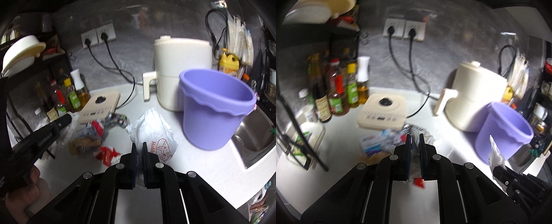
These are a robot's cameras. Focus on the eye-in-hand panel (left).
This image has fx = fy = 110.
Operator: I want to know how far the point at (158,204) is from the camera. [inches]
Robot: about 6.2 in
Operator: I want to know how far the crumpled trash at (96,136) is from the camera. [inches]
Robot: about 11.4 in
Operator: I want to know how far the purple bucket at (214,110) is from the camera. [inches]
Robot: about 5.8 in
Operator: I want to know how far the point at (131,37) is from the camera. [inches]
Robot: about 15.4 in
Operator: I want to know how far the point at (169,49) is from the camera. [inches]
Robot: about 9.6 in
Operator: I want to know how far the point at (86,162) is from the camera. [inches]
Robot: about 10.4 in
